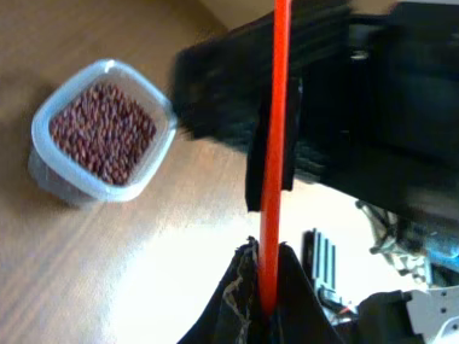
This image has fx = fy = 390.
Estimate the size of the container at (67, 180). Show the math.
Real size ~ 16.0 cm
Edges: (57, 196), (143, 76)
Apparent size = sqrt((143 - 57)**2 + (196 - 76)**2) = 148 px
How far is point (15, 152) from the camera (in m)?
0.378
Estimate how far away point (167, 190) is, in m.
0.496
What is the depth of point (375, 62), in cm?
13.0
